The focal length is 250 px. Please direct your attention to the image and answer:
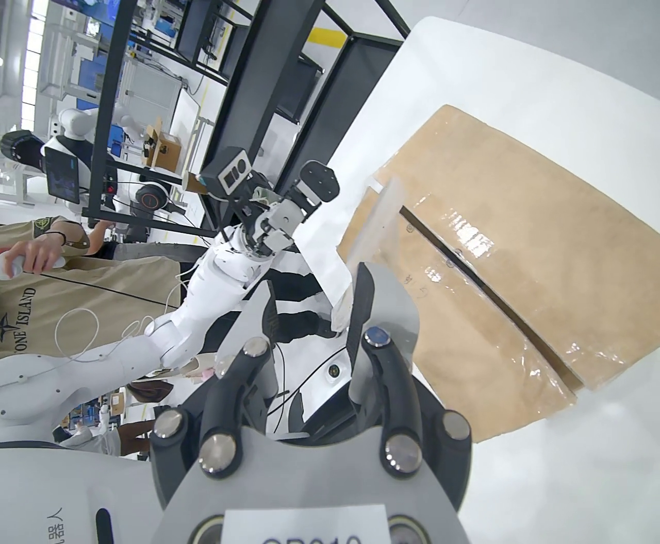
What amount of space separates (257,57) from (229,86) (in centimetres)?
16.2

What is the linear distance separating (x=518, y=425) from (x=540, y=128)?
40.8 cm

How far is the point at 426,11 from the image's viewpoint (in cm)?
108.2

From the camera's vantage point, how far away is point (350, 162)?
62.0 centimetres

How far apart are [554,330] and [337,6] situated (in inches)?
88.93

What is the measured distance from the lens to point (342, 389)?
886 mm

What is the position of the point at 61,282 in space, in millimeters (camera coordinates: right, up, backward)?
(-743, -29, -672)

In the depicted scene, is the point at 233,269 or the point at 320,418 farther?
the point at 320,418

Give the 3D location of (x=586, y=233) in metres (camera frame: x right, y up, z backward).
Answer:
(0.222, 0.033, -0.190)

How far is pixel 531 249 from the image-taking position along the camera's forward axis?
0.212m

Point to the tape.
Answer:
(379, 221)

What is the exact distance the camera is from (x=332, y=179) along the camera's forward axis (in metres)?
0.324

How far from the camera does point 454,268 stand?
262mm

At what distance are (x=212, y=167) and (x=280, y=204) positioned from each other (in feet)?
0.327

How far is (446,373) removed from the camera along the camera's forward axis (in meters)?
0.271

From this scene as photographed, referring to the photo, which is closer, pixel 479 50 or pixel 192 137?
pixel 479 50

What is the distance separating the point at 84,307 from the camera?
2.216 feet

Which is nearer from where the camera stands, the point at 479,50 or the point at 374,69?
the point at 479,50
